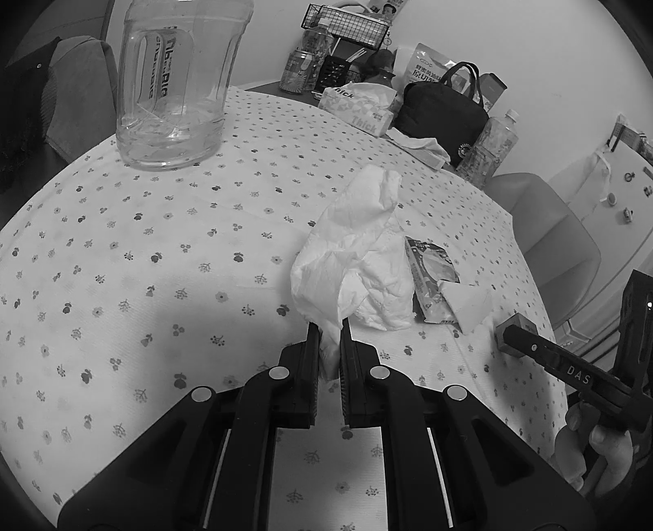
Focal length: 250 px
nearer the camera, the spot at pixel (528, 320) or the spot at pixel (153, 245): the spot at pixel (153, 245)
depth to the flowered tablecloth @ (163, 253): 0.14 metres
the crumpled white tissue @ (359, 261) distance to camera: 0.11 metres
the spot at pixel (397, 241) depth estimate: 0.12 metres
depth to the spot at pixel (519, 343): 0.16 metres
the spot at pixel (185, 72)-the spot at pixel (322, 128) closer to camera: the spot at pixel (185, 72)
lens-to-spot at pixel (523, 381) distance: 0.18 metres
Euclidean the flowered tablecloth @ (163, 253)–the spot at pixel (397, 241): 0.14 metres
